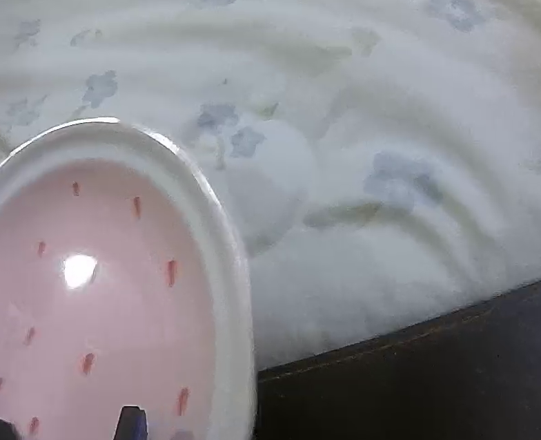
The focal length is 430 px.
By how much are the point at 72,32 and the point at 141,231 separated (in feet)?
0.52

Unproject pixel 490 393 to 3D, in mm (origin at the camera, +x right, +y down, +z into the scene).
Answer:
(61, 41, 96)

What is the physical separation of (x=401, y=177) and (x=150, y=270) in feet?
0.27

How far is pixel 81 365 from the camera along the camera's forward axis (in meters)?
0.13

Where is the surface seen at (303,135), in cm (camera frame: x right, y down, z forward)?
(1.2, -2.8, 14.1)

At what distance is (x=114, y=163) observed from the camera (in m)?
0.13

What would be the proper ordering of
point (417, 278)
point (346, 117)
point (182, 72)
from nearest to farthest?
point (417, 278)
point (346, 117)
point (182, 72)

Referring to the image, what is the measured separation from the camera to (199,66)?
169 mm

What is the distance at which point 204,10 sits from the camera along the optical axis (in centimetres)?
17.9

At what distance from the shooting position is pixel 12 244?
15.2 centimetres

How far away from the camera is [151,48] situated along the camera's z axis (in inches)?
7.23

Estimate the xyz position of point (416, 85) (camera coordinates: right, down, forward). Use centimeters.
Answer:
(4.9, -4.6, 13.2)

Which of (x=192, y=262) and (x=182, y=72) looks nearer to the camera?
(x=192, y=262)

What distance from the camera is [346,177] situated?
132mm

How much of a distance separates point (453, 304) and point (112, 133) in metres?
0.12

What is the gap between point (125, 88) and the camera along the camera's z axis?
182mm

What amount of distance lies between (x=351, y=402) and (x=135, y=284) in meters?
0.08

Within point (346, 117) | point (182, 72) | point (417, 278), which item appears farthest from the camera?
point (182, 72)

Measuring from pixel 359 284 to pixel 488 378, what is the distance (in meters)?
0.05

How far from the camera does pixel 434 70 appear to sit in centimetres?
13.1

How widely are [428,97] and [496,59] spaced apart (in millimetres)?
32

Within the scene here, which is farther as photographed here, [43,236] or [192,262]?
[43,236]

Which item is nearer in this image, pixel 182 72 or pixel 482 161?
pixel 482 161
